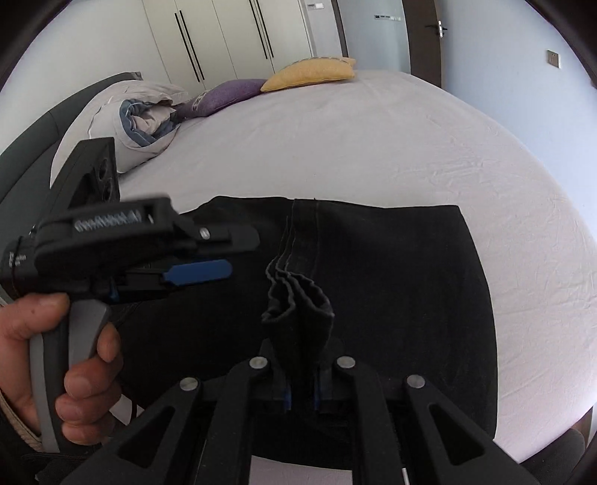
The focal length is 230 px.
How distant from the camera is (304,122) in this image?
50.8cm

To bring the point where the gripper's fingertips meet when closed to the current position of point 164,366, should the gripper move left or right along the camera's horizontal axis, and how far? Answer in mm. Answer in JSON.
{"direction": "left", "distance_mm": 137}

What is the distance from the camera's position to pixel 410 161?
0.322 metres

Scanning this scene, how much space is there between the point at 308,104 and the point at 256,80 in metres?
0.516

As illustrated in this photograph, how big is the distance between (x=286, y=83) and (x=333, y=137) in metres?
0.668

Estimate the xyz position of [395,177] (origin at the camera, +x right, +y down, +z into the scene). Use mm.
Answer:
(145, -113, 305)

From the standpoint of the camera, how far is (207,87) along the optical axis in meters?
1.635

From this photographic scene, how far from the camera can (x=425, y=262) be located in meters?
0.200

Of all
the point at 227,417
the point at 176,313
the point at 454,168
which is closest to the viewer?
the point at 227,417

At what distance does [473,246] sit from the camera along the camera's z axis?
200 mm

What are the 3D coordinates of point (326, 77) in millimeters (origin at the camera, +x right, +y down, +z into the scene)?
(123, -758, 762)

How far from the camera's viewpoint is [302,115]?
0.540m

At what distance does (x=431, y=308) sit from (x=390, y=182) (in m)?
0.198

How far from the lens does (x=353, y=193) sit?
0.301 meters

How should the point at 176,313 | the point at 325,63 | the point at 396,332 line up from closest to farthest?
the point at 396,332, the point at 176,313, the point at 325,63

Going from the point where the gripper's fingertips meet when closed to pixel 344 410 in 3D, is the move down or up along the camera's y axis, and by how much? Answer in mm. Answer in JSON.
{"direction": "down", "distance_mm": 21}

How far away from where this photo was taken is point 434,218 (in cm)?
23.4

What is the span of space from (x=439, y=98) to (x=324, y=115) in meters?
0.432

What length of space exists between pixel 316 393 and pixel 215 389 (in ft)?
0.131

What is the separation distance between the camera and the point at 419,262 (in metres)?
0.202

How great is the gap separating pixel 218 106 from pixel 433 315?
1019mm

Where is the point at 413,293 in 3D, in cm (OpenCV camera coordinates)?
(10.3, 3.5, 18.4)

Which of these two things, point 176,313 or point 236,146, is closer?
point 176,313

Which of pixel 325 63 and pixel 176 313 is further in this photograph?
pixel 325 63

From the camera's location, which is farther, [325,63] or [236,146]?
[325,63]

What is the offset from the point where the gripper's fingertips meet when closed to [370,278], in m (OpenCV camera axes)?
(0.065, -0.014, 0.071)

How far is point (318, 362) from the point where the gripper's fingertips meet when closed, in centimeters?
4.6
